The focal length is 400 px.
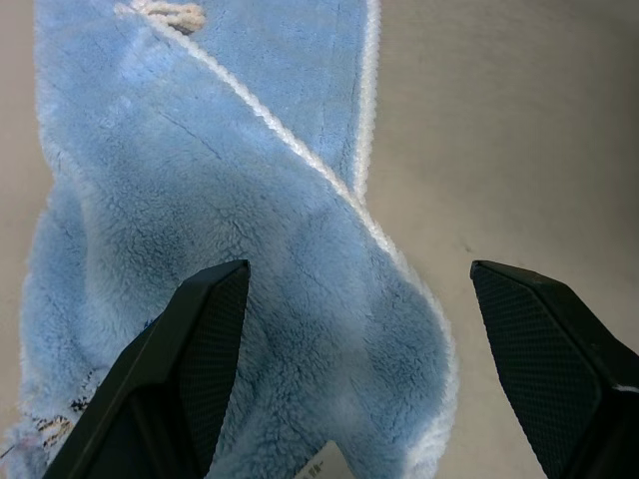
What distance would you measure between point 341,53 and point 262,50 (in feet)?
0.129

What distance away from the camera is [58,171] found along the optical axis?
0.414 ft

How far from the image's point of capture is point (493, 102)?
0.650 feet

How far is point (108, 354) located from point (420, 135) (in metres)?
0.147

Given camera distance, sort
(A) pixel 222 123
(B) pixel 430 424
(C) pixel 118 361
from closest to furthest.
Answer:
(C) pixel 118 361 < (B) pixel 430 424 < (A) pixel 222 123

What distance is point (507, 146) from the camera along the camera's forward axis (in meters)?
0.186

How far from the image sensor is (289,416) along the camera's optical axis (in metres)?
0.098

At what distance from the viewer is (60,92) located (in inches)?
5.57

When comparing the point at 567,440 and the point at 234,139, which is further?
the point at 234,139

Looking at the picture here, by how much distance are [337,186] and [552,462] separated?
9.2 cm

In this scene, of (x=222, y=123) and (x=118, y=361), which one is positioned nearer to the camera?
(x=118, y=361)

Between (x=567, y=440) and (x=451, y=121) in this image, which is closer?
(x=567, y=440)

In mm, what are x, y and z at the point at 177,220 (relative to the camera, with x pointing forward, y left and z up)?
(118, 42, 6)

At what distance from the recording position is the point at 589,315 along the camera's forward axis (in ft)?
0.228

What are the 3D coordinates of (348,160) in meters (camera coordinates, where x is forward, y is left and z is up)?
(0.149, -0.011, 0.031)

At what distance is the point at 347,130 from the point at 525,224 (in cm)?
8.4

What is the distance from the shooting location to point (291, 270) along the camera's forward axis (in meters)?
0.115

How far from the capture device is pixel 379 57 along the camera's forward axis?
194mm

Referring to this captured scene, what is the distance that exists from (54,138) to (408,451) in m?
0.146

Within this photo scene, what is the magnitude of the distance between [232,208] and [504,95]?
16.1cm

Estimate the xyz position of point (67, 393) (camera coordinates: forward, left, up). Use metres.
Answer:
(0.097, 0.063, -0.038)

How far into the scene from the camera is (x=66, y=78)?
0.474 ft

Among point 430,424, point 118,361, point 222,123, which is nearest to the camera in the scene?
point 118,361
